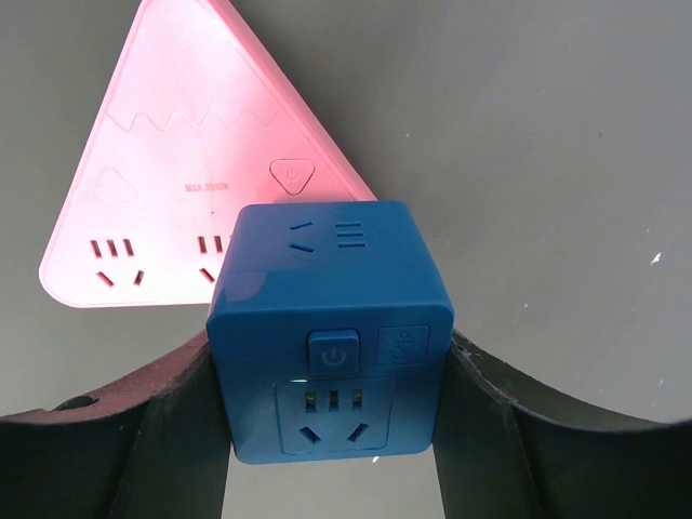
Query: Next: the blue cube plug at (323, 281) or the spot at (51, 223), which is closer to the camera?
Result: The blue cube plug at (323, 281).
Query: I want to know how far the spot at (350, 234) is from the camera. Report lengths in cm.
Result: 12.6 centimetres.
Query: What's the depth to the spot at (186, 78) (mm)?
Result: 139 millimetres.
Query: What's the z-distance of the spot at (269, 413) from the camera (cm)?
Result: 11.4 centimetres.
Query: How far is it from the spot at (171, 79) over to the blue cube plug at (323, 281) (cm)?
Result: 9.0 centimetres.
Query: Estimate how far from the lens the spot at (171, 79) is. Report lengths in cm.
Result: 13.9 centimetres.
